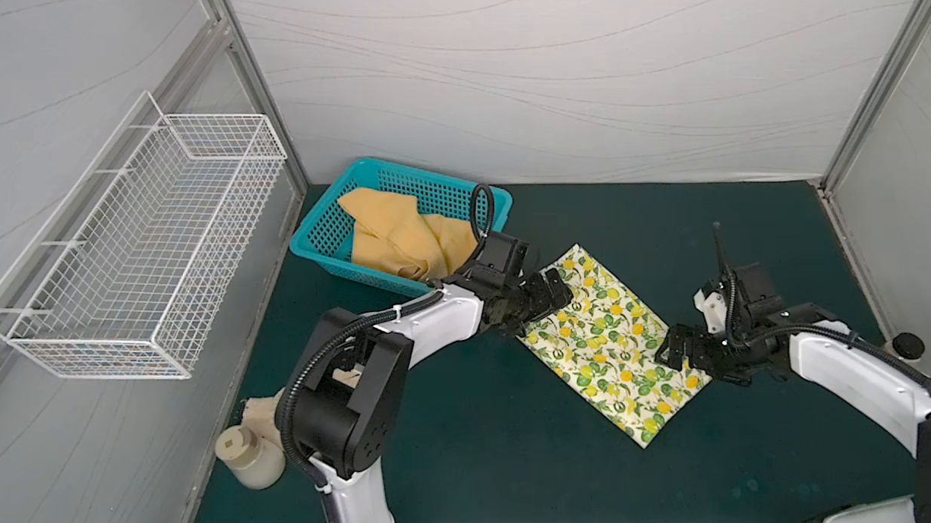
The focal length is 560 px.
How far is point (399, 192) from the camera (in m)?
1.165
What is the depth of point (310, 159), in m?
1.212
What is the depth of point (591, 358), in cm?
94.9
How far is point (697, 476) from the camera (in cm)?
84.7
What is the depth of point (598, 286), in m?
1.066
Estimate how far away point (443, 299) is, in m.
0.641
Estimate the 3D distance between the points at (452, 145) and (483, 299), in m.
0.558
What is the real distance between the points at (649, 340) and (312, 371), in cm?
64.1
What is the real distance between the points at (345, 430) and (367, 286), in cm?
59.2
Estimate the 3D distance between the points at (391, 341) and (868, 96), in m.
1.043
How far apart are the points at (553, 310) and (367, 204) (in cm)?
49.6
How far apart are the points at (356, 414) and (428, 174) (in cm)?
71.6
